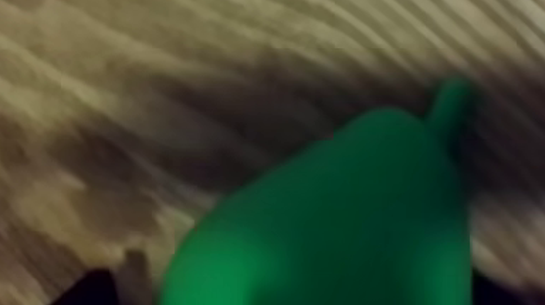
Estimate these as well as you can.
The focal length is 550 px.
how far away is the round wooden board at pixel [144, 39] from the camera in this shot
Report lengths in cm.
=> The depth is 16cm.
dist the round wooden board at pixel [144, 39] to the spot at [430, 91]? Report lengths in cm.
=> It's about 8cm.
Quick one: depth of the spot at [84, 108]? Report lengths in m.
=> That's 0.17m.
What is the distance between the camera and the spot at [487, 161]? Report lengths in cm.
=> 14cm.
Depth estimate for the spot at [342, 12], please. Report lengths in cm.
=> Somewhere near 14cm.
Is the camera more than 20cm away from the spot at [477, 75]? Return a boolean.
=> false
